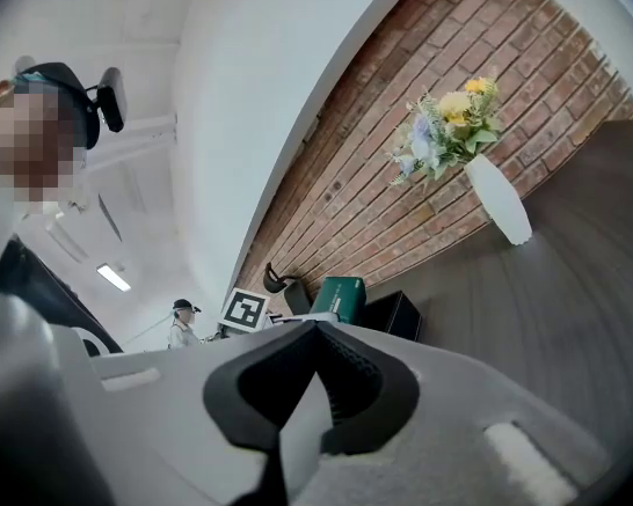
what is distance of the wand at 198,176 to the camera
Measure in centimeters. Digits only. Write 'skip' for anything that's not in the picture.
skip
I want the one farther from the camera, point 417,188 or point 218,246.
point 218,246
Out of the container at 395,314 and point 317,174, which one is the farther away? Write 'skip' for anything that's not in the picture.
point 317,174
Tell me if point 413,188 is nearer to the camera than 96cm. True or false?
true
